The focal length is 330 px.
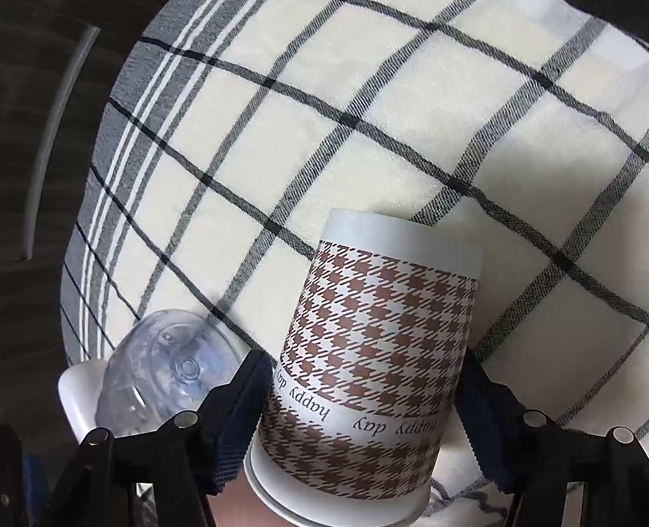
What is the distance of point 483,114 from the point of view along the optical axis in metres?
0.11

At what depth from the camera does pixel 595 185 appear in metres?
0.09

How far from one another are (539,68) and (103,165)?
313 mm

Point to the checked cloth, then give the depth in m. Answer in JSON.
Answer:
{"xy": [407, 116], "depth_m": 0.123}

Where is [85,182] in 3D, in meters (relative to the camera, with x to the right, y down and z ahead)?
(-0.248, -0.083, 0.265)

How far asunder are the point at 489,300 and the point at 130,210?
0.23 meters

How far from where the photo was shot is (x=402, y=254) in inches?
3.23

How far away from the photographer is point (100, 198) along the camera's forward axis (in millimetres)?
235

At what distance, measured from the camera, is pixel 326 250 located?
0.10 m

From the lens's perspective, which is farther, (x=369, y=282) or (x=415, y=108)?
(x=415, y=108)

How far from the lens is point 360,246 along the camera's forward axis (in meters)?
0.09

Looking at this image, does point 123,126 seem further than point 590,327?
Yes

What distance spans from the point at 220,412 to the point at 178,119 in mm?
180

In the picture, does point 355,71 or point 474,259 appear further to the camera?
point 355,71

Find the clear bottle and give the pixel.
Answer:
[167,377]

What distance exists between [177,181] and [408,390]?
176 mm

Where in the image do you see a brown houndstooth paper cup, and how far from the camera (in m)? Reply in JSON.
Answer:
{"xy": [369, 373], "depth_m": 0.078}

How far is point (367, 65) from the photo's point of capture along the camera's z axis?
128mm

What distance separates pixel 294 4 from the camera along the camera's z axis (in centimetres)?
14.1

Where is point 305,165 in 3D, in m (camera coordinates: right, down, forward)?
(-0.009, -0.045, 0.145)
